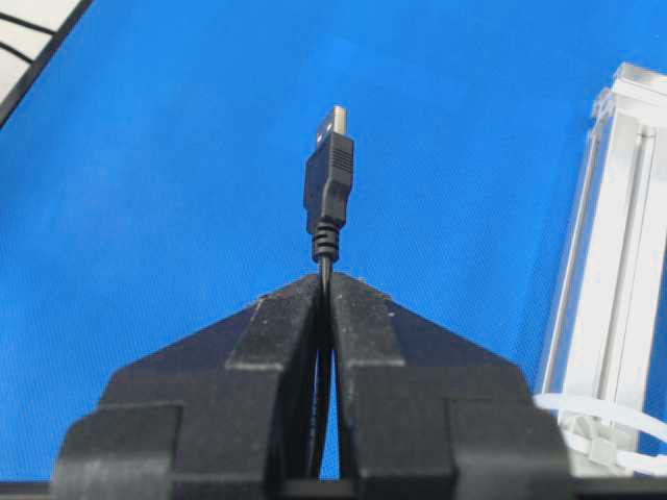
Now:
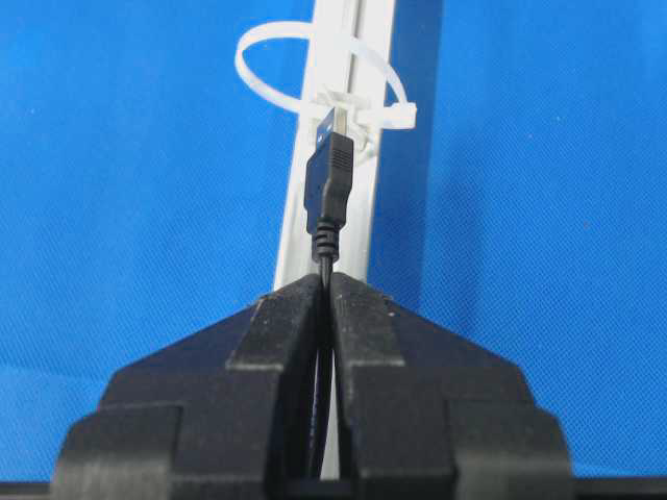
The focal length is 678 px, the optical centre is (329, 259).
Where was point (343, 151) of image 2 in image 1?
moved
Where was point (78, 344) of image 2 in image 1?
out of view
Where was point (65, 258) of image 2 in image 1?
out of view
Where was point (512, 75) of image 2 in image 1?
out of view
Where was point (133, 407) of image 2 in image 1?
on the gripper
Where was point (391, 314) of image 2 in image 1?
on the gripper
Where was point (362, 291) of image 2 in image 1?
on the gripper
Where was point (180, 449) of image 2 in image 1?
on the gripper
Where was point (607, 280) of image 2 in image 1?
out of view
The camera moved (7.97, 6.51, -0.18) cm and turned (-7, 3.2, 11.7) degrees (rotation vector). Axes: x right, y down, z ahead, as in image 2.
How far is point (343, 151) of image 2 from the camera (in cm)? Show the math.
In image 1: it moved, so can't triangulate
Depth by eye ≈ 15.1 cm
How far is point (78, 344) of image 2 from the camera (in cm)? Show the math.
In image 1: out of view, so can't triangulate
Depth by eye ≈ 22.6 cm
